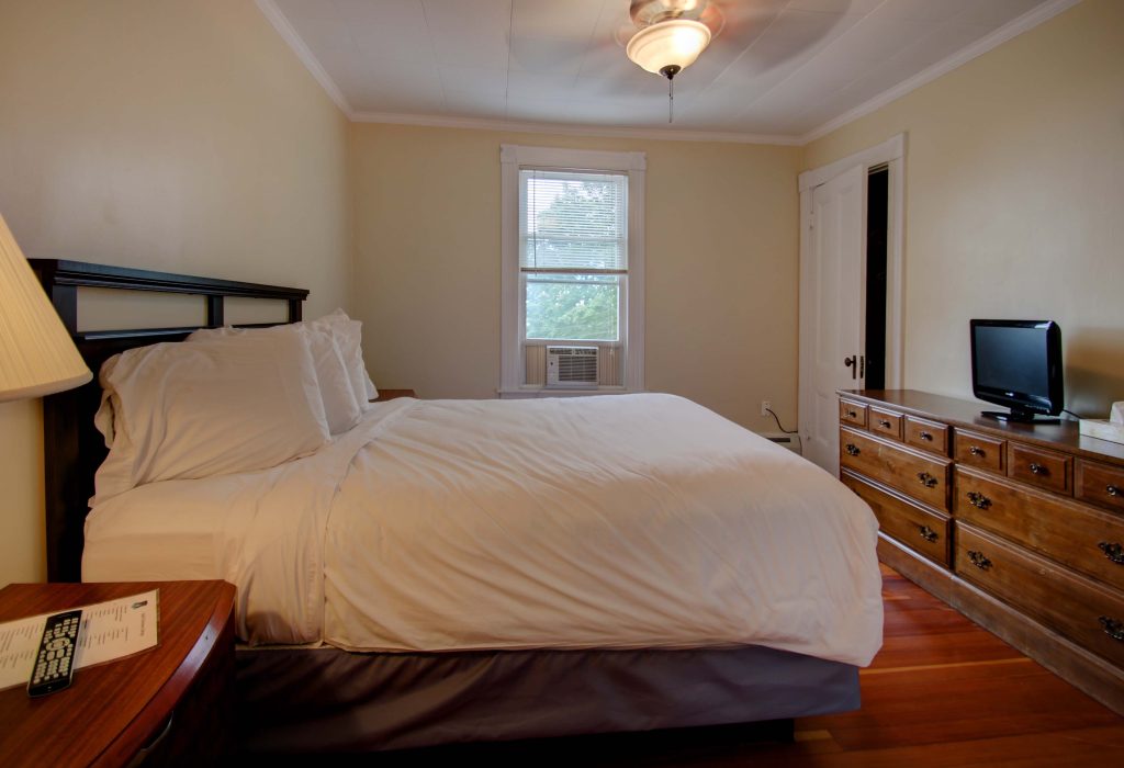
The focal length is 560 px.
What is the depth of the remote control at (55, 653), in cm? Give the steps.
Opposite edges: (70, 610), (46, 694)
Real span across the view ≈ 13.9 cm
Apparent span = √((70 − 46)² + (694 − 610)²) = 87 px
Distance = focal length × real span / apparent span = 560 × 13.9 / 87 = 89.5 cm
